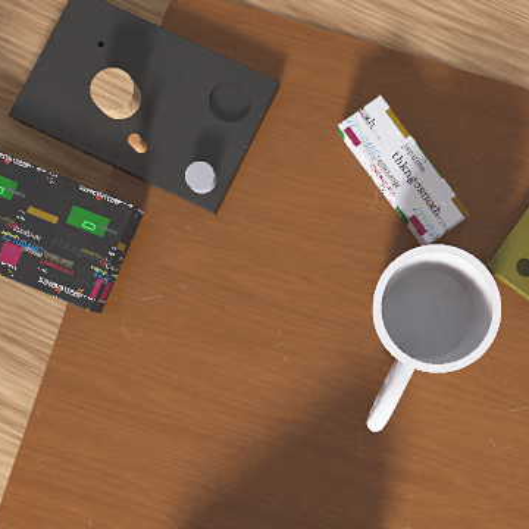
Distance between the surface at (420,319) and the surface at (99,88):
24 cm
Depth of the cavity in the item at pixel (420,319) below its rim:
6 cm
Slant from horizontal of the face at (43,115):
0°
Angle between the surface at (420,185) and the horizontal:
0°
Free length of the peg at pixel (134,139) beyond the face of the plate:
2 cm
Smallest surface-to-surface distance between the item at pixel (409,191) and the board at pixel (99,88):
5 cm
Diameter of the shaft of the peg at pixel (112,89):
3 cm
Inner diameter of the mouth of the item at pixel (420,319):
6 cm
